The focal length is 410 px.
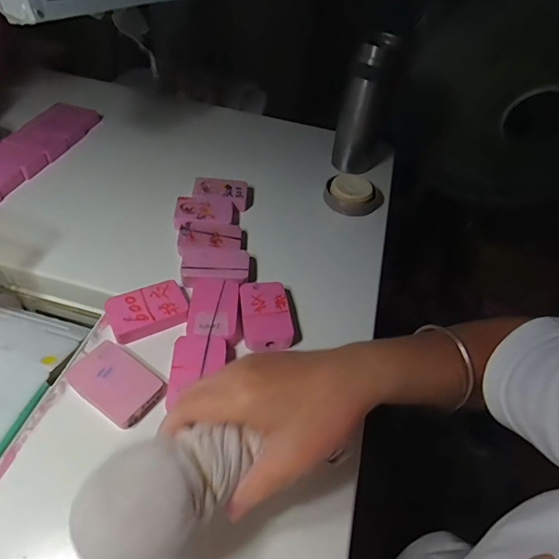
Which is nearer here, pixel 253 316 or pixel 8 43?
pixel 253 316

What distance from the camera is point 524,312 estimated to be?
143.2cm

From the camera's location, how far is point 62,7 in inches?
14.58

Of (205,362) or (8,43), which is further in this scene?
(8,43)

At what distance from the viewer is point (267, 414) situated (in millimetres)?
250

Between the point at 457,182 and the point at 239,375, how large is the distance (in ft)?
3.009

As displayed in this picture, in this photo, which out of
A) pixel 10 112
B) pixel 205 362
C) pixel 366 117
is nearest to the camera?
pixel 205 362

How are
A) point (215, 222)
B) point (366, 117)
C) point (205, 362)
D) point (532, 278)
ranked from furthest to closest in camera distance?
point (532, 278) > point (366, 117) > point (215, 222) > point (205, 362)

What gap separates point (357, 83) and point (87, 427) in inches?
19.20

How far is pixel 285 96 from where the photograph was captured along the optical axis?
1386 millimetres

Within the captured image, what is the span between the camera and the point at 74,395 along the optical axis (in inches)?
13.57

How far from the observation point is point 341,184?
0.552 metres

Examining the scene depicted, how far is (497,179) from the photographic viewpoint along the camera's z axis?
3.170 ft

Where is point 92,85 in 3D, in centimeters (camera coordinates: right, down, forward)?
(-32.9, -34.2, 72.5)

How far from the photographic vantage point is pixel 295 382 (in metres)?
0.255

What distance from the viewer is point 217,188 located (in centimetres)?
52.5

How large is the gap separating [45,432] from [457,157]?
917mm

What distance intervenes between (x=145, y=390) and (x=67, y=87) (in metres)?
0.619

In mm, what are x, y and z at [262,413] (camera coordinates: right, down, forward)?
(-10, 81, 250)

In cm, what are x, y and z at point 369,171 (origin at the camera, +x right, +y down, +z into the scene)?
(14.2, -17.0, 64.6)

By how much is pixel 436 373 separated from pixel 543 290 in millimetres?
1331

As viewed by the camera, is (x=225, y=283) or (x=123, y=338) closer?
(x=123, y=338)

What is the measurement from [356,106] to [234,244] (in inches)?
10.20
